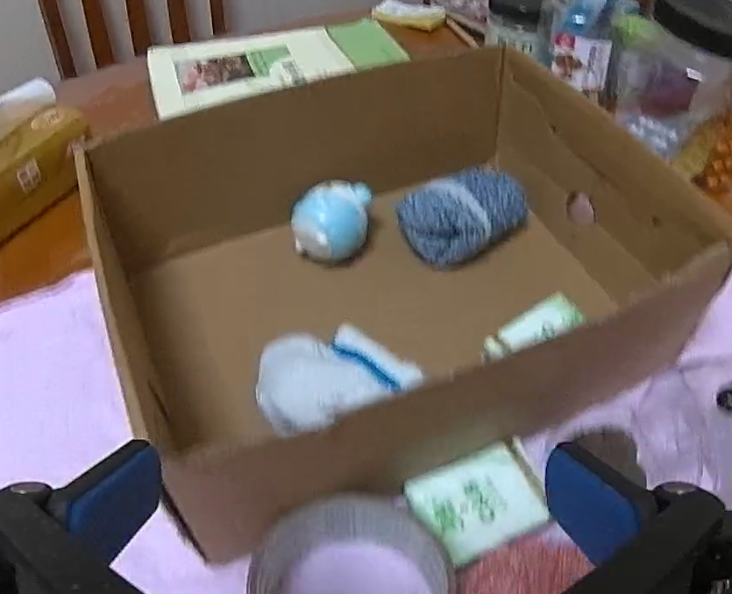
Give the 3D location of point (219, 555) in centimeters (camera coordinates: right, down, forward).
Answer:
(-6.5, 11.5, 27.1)

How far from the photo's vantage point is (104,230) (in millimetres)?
331

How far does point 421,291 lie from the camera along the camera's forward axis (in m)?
0.399

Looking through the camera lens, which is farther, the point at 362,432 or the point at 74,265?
the point at 74,265

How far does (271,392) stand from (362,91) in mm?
196

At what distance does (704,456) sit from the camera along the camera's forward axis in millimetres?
255

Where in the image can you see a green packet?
(536, 325)

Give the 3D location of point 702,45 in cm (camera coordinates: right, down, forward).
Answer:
(23.3, -17.3, 38.5)

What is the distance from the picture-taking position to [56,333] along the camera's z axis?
0.375m

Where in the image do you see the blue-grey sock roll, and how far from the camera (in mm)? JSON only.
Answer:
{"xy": [463, 216], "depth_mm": 385}

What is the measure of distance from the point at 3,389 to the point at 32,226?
15.6 cm

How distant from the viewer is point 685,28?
387mm

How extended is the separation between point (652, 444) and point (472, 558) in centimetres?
10.5

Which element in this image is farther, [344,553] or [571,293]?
[571,293]

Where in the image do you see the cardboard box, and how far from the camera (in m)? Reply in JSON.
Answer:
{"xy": [440, 434], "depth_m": 0.261}

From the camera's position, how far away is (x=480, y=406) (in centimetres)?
26.0

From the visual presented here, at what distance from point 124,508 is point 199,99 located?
1.541 feet

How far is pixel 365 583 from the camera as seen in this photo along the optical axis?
0.278 metres

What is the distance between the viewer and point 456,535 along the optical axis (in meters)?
0.276

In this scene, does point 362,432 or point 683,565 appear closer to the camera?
point 683,565
